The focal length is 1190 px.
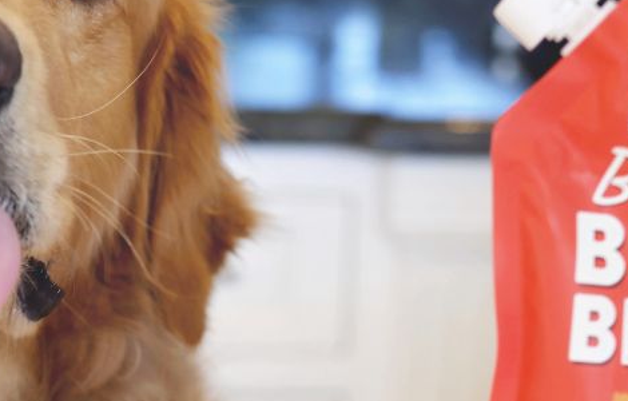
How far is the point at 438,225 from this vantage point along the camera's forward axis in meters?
2.08

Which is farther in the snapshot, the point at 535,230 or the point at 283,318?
the point at 283,318

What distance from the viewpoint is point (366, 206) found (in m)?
2.07

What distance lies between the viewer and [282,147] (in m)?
2.01

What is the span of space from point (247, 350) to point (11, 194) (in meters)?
1.33

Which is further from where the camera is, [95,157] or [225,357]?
[225,357]

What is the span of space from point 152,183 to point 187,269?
0.09 metres

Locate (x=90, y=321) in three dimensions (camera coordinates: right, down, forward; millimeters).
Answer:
(-186, 100, 982)

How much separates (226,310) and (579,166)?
1.50 meters

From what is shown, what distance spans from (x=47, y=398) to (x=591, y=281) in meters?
0.50

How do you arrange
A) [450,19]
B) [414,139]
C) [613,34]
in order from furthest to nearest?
1. [450,19]
2. [414,139]
3. [613,34]

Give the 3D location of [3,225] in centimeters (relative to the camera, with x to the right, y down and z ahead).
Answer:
(-19, 2, 74)

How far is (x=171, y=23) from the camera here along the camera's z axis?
110cm

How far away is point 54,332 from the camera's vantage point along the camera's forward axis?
38.0 inches

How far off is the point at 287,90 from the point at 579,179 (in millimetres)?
1659

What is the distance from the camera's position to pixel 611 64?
1.99 feet

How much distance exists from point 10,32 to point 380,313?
142cm

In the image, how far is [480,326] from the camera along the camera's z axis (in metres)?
2.12

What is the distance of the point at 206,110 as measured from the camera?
1107 mm

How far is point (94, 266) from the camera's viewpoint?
3.28 feet

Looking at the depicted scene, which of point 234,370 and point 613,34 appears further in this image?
point 234,370

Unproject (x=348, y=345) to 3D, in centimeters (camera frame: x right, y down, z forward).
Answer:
(6, 25, 211)

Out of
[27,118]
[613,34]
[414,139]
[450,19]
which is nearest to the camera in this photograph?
[613,34]
